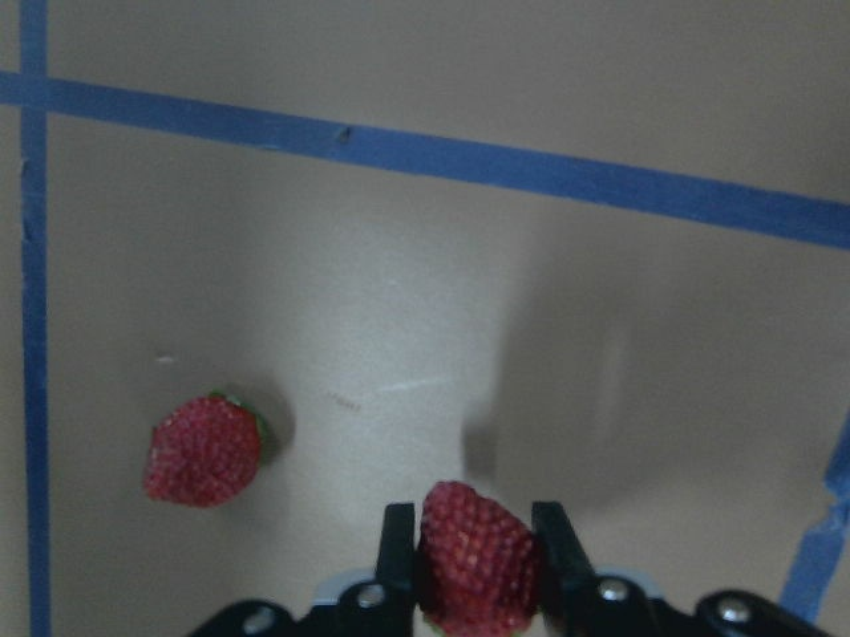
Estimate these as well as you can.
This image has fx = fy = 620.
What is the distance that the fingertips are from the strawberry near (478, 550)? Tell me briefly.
32 millimetres in a straight line.
